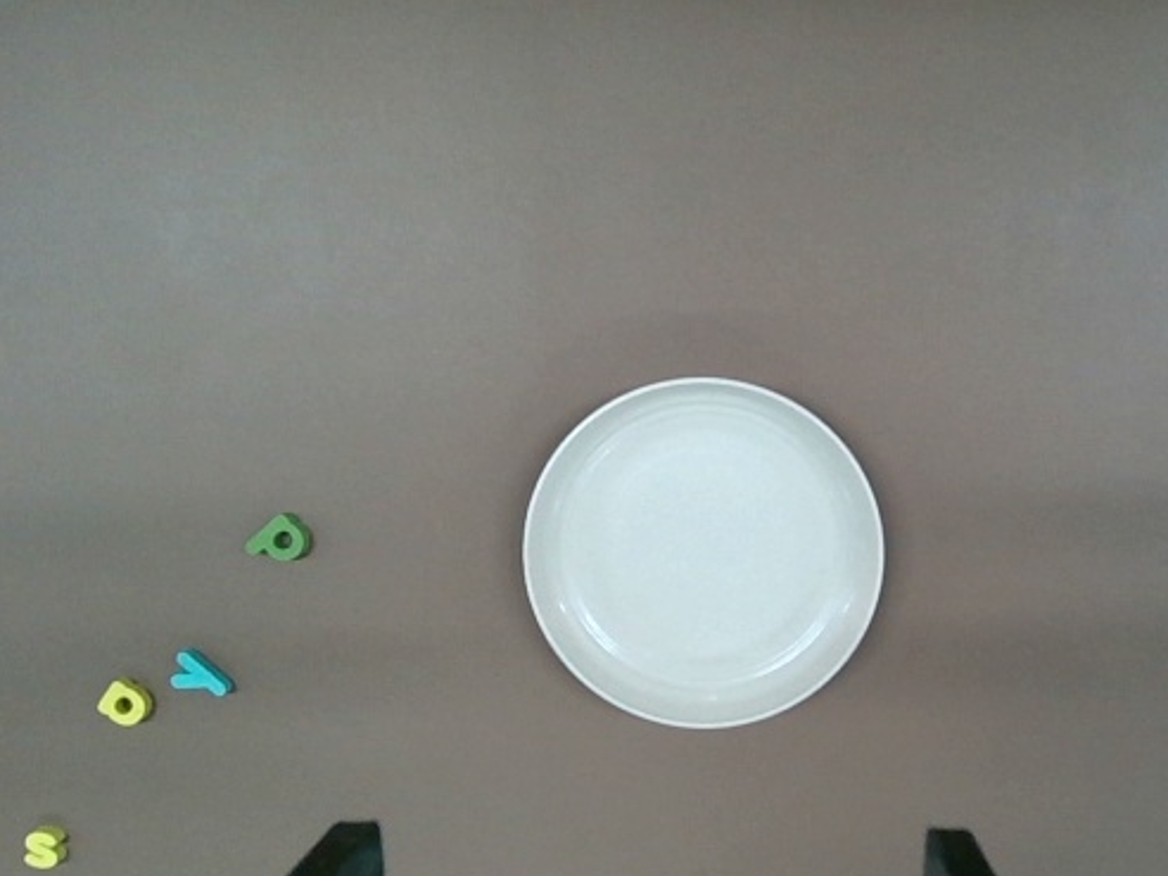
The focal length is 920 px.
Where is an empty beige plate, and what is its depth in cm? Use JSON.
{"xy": [703, 549], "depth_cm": 52.6}
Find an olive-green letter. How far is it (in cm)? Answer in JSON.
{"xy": [281, 537], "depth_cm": 53.2}
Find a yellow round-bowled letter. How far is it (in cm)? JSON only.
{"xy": [124, 703], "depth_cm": 55.0}
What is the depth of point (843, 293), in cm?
50.2
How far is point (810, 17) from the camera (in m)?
0.477
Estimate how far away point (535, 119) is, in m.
0.488
